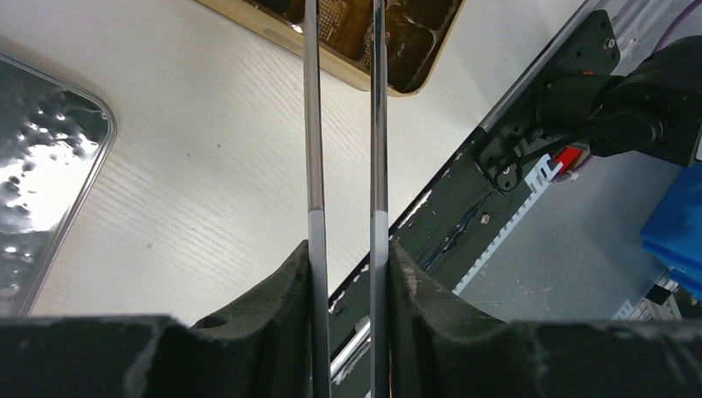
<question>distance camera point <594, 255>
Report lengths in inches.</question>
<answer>20.0 in</answer>
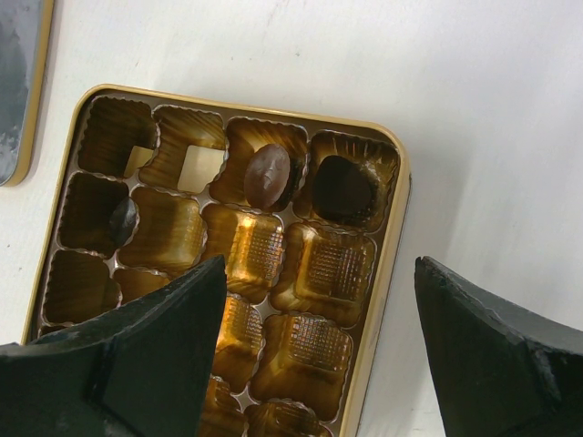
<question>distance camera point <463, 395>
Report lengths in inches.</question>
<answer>3.7 in</answer>
